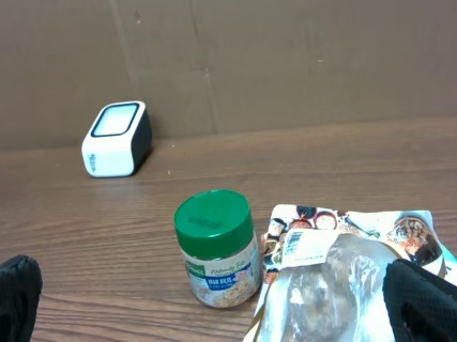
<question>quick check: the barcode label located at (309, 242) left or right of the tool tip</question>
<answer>Should be right.</answer>
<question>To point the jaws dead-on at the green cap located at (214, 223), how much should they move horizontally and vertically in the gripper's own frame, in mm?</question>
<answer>Shift 5 mm left and 100 mm down.</answer>
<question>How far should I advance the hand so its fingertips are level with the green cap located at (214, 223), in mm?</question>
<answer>Around 156 mm forward.</answer>
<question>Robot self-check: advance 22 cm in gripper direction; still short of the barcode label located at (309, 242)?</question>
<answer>no</answer>
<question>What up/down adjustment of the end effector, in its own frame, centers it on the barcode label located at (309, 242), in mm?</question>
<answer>The gripper should go 115 mm down.</answer>
